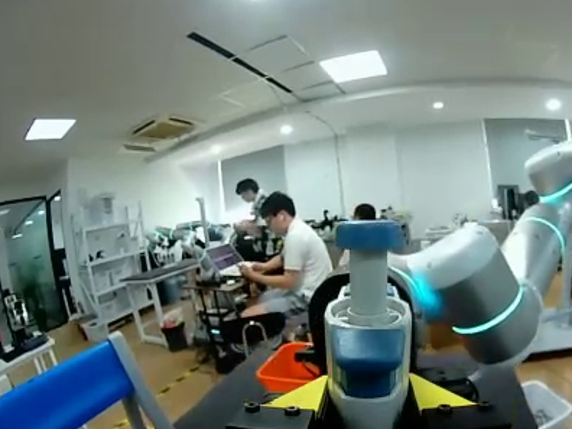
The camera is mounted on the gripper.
**Question:** What's the camera depth reading for pixel (347,6) in feet?
**Answer:** Around 6.1ft

**Question:** is pixel (308,75) behind pixel (519,122) depth-wise
(Y/N)
**Answer:** N

**Question:** If you measured straight from pixel (328,136) to pixel (519,122) with a ruler, what would you get in feet?
**Answer:** Around 11.5ft

**Question:** how far away is pixel (204,57) from the camera in this shot
[feet]
**Answer:** Around 7.9ft

